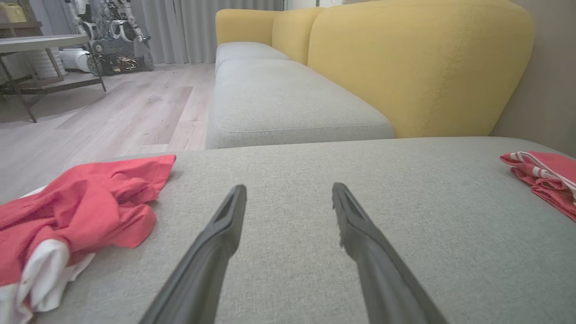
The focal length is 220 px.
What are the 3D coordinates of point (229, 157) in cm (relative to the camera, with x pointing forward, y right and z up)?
(38.3, -10.4, 2.4)

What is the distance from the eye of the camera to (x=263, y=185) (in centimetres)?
31.0

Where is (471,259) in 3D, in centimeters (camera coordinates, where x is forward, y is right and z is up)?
(22.2, 19.0, -9.2)

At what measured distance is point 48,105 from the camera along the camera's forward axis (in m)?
1.598

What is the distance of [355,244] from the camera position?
3.09 inches

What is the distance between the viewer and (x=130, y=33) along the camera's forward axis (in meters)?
2.568

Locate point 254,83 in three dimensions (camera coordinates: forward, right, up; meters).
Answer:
(0.838, -0.134, 0.338)

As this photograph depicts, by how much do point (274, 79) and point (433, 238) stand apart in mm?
832

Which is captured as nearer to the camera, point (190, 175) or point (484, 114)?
point (190, 175)

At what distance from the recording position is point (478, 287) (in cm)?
20.0

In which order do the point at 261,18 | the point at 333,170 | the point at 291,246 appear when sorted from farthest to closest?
the point at 261,18
the point at 333,170
the point at 291,246

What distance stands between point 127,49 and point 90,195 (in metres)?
3.269

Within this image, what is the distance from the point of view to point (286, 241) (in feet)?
0.764

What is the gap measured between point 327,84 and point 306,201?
0.756 m

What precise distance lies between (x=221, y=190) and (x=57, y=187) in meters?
0.213

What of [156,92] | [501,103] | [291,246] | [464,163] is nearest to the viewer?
[291,246]

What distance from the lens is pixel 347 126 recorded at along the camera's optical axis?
63.2 cm

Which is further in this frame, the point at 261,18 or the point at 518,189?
the point at 261,18

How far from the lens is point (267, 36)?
2.516 m

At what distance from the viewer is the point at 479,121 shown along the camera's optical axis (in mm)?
657

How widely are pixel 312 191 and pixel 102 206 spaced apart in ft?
0.772

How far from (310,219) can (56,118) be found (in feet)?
6.603

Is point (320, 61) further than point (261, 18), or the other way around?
point (261, 18)
